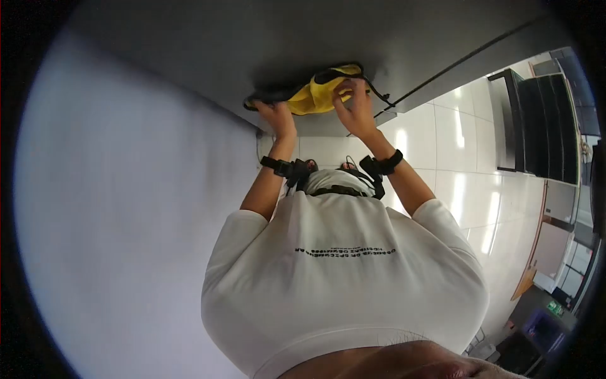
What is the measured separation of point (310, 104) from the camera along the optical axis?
420mm

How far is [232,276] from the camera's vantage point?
0.233 metres

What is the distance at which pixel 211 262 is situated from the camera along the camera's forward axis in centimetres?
27.0

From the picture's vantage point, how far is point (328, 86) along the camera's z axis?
355mm

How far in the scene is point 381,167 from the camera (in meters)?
0.405

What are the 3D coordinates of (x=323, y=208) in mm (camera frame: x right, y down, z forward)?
(25, 37, 400)

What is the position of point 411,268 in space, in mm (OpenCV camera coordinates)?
(130, 102, 214)

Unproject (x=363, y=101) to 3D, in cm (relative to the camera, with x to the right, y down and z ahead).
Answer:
(9.9, -16.9, 33.5)

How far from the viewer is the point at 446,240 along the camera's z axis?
0.261m

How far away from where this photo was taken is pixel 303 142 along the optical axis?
4.961 ft

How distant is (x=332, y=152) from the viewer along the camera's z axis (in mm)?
1635

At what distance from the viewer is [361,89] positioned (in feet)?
1.047
